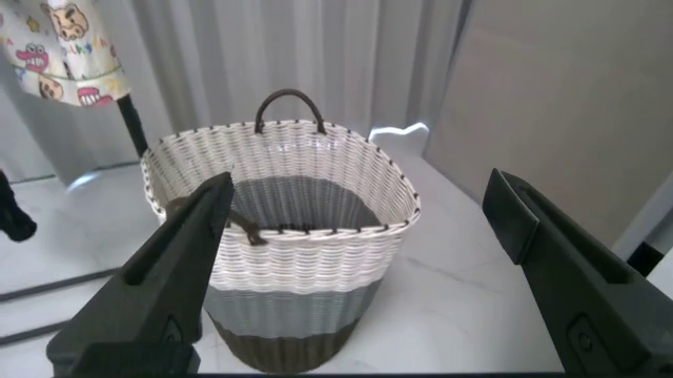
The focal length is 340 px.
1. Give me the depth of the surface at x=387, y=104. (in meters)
Roughly 1.640 m
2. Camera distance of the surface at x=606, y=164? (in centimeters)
Roughly 84.1 cm
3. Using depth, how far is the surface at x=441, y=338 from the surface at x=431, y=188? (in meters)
Roughly 0.627 m
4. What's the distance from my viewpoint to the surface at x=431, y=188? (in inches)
Roughly 51.5 in
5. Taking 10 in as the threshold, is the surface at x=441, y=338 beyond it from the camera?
Yes
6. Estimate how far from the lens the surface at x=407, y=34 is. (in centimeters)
Roughly 146.3 cm
